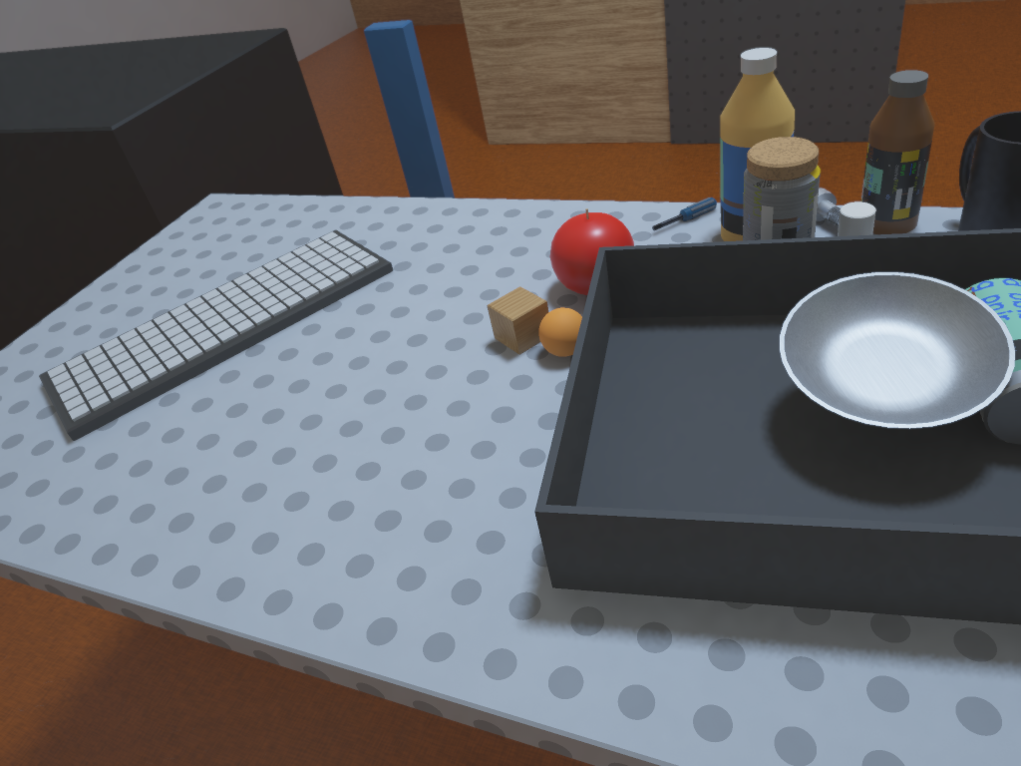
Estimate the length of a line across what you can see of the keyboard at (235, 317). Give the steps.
True size ≈ 35.4 cm
Edge pixels: (55, 408), (371, 250)
Apparent size = √((371 - 55)² + (408 - 250)²) = 353 px
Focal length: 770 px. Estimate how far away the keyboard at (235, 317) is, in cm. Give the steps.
Depth = focal length · true size / apparent size = 770 · 35.4 / 353 = 77.2 cm
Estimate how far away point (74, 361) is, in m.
0.795
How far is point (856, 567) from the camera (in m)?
0.424
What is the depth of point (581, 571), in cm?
48.1
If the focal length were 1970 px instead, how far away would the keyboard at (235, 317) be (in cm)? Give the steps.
Depth = focal length · true size / apparent size = 1970 · 35.4 / 353 = 197.6 cm
